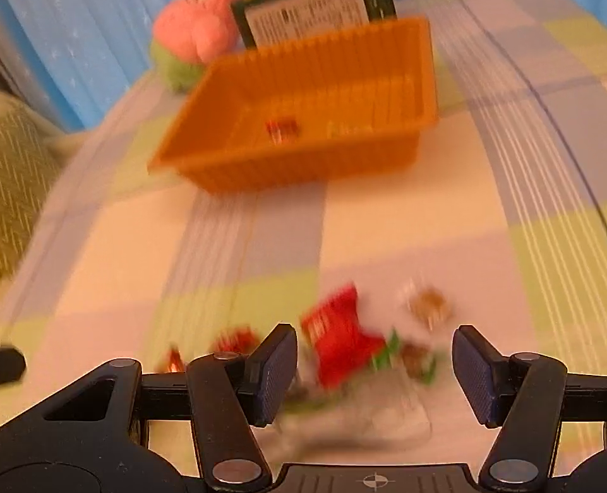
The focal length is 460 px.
The picture puts the point at <487, 49> at a depth of 50.7 cm.
Relative to the camera, the point at <379, 412> sits at a depth of 25.1 cm.
The range from the camera to the point at <187, 333> is 36.6 cm.
As far as I can tell, the point at <506, 219> is 32.8 cm from the camera.
The camera is separated from the point at <208, 185> by 45.8 cm.
Of the two, the point at <220, 199> and the point at <571, 243>, the one nearest the camera is the point at <571, 243>.
